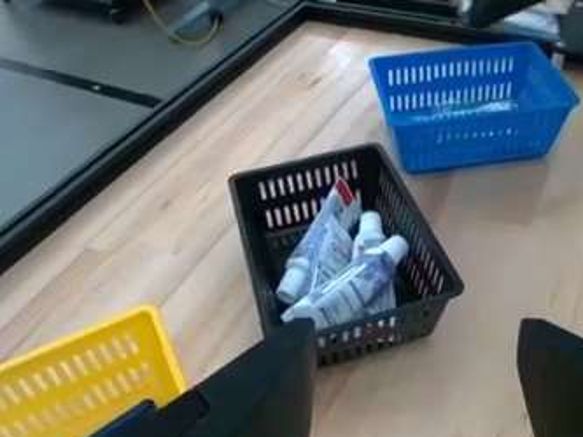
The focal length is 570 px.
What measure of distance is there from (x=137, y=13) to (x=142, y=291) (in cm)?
304.1

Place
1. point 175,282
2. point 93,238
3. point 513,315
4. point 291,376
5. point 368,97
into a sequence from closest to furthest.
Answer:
point 291,376
point 513,315
point 175,282
point 93,238
point 368,97

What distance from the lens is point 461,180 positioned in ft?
1.49

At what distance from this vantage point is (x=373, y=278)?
357 mm

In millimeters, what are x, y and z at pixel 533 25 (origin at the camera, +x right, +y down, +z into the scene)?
(271, -217, 615)

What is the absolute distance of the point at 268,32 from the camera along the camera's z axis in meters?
0.67

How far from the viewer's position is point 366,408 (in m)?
0.32

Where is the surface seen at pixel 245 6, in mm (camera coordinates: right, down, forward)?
(-225, -1112, 3092)

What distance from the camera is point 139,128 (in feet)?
1.78

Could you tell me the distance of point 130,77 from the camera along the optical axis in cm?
262.0

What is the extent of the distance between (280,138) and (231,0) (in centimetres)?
279.3

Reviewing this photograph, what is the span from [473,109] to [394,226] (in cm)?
19.7

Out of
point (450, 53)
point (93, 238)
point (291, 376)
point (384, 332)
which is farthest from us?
point (450, 53)

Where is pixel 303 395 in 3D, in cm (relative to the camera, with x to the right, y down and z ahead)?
(0.2, 2.9, 9.2)

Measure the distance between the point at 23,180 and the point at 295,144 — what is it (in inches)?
72.33

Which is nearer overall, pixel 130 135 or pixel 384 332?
pixel 384 332

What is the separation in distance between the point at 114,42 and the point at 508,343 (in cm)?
289.6

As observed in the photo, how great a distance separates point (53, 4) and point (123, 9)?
0.50 metres

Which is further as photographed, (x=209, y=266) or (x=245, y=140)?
(x=245, y=140)

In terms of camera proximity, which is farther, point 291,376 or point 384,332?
point 384,332

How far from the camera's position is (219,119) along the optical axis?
570mm

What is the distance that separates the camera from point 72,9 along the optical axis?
10.730ft

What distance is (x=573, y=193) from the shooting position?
424mm
